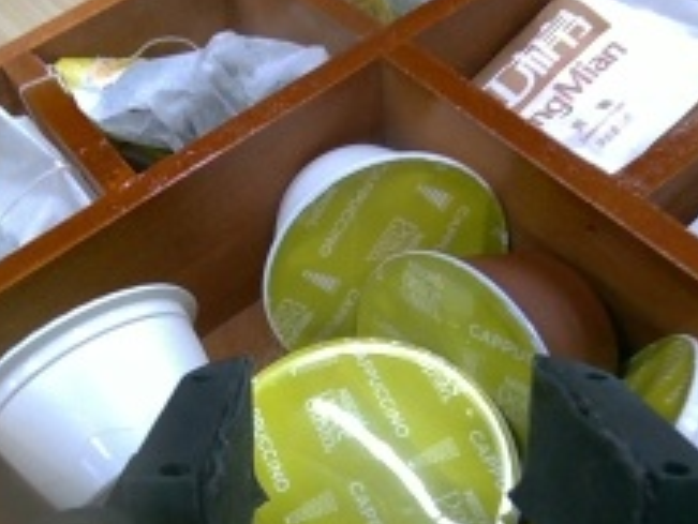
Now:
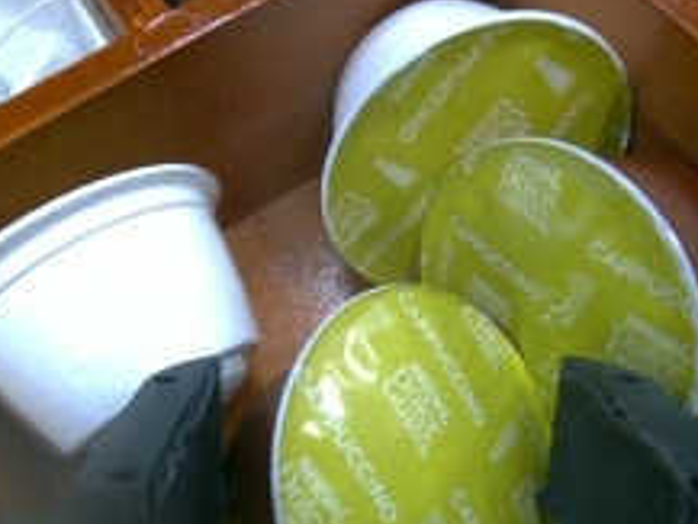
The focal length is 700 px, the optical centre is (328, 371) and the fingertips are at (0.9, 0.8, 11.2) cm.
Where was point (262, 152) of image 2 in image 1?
[222, 274]
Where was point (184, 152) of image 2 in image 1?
[159, 276]
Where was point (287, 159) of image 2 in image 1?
[243, 279]
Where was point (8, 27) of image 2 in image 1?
[16, 197]
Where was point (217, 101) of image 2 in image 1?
[179, 237]
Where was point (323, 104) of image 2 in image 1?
[266, 234]
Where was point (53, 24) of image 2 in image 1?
[50, 191]
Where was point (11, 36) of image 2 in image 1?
[18, 203]
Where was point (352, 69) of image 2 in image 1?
[284, 205]
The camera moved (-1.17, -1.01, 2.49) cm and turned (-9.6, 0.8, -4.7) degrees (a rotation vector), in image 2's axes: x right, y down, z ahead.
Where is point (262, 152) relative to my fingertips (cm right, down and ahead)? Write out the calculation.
Same point in image 1: (222, 274)
Lens distortion: small
With the camera's turn undone = (222, 274) rotated by (9.6, -0.8, 4.7) degrees = (221, 141)
Disparity in x = 221 - 262 = -41 px
Pixels from centre = 221 - 328 = -107 px
Depth = (focal length * move right - pixels from centre * move ahead) / disparity = (700 * (-1.17) - (-107) * 2.49) / (-41) = (-819 - (-266.43)) / (-41) = -552.57 / (-41) = 13.5 cm
Right of the camera = (x - centre x) * depth / focal length = (262 - 328) * 13.5 / 700 = -1.3 cm
Down from the camera = (y - centre y) * depth / focal length = (152 - 371) * 13.5 / 700 = -4.2 cm
Offset = (right, down, depth) - fingertips = (-1.3, -4.2, 13.5) - (0.9, 0.8, 11.2) = (-2.2, -5.0, 2.3) cm
Is that point where the fingertips would close? no
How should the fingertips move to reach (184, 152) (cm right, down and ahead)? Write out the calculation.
Same point in image 1: (159, 276)
Lens distortion: small
With the camera's turn undone = (159, 276) rotated by (9.6, -0.8, 4.7) degrees = (155, 137)
Disparity in x = 155 - 184 = -29 px
Pixels from centre = 155 - 328 = -173 px
Depth = (focal length * move right - pixels from centre * move ahead) / disparity = (700 * (-1.17) - (-173) * 2.49) / (-29) = (-819 - (-430.77)) / (-29) = -388.23 / (-29) = 13.4 cm
Right of the camera = (x - centre x) * depth / focal length = (184 - 328) * 13.4 / 700 = -2.8 cm
Down from the camera = (y - centre y) * depth / focal length = (152 - 371) * 13.4 / 700 = -4.2 cm
Offset = (right, down, depth) - fingertips = (-2.8, -4.2, 13.4) - (0.9, 0.8, 11.2) = (-3.7, -5.0, 2.2) cm
Is that point where the fingertips would close? no
